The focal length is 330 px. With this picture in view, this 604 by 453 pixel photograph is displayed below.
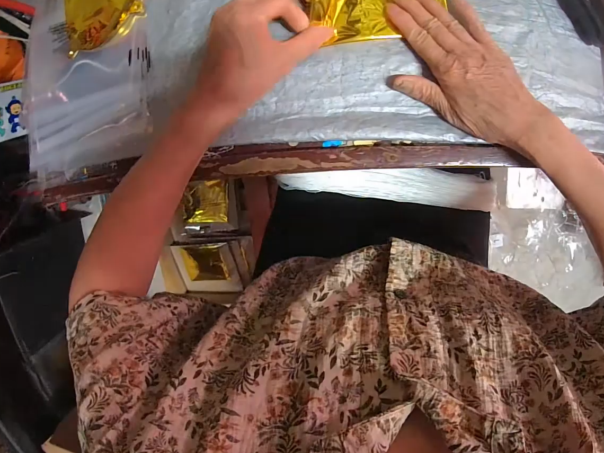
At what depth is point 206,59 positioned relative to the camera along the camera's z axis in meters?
0.234

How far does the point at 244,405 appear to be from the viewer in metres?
0.189

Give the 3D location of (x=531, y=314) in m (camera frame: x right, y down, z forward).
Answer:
(0.225, 0.088, 0.256)

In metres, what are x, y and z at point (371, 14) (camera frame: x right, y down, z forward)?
(0.063, -0.210, 0.268)

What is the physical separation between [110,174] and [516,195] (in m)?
0.965

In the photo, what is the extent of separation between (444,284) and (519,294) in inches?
3.76

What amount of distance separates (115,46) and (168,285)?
0.728 meters

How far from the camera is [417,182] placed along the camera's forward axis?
0.458 meters

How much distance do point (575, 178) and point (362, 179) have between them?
292 mm

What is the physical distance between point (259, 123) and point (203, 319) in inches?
8.21

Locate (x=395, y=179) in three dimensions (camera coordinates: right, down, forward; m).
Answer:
(0.137, -0.070, 0.463)

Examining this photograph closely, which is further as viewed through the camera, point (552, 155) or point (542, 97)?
point (542, 97)

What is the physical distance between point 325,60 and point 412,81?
84 mm

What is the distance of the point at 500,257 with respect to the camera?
1.019m

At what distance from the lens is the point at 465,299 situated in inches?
10.22

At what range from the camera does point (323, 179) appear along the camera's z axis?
0.463 meters

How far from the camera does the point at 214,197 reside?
0.843 metres

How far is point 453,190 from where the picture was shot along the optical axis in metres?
0.445

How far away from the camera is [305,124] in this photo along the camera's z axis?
11.48 inches
